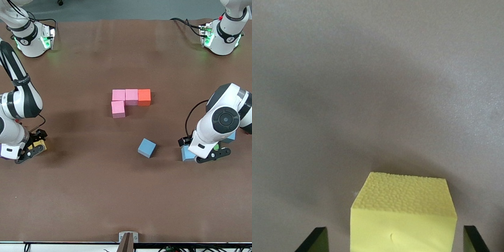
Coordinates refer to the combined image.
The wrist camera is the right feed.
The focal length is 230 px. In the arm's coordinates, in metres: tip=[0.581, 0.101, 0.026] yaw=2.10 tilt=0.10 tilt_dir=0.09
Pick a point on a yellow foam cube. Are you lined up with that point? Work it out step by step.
Yellow foam cube: pixel (402, 236)
Spot straight below the gripper: (395, 231)
Error right in the image ≈ 0.007 m
Error up in the image ≈ 0.016 m, ignoring height (the point only appears below the landing spot because of the viewpoint)
Image right, in the arm's axes = (cos(yaw), sin(yaw)) = (cos(2.10), sin(2.10)) = (-0.505, 0.863)
Image up, in the arm's axes = (-sin(yaw), cos(yaw)) = (-0.863, -0.505)
Move = error right · image right + error up · image up = 0.007 · (-0.505, 0.863) + 0.016 · (-0.863, -0.505) = (-0.017, -0.002) m
New position = tip + move = (0.581, 0.101) + (-0.017, -0.002) = (0.564, 0.099) m
Length of the move = √((-0.017)² + (-0.002)²) = 0.017 m
Lined up (within 0.02 m)? 0.017 < 0.02, so yes
